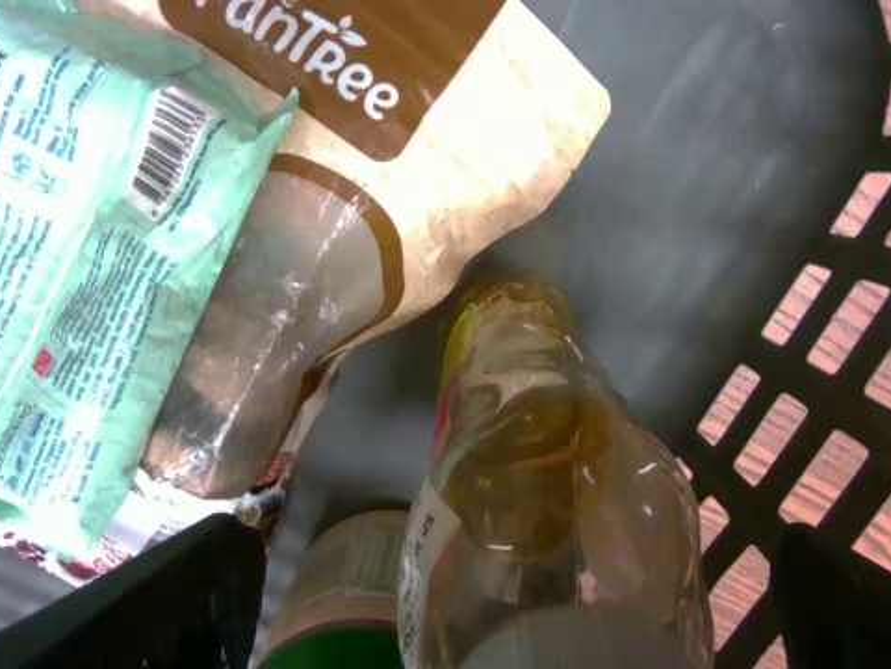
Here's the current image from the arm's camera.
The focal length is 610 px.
Which way, right or left, should you tell someone standing behind the camera and facing the same way to turn so the teal packet at (97, 155) is straight ahead?
Answer: Left.
Is the tan snack pouch at (448, 121)'s center x pixel coordinate less than the teal packet at (97, 155)'s?
Answer: No.
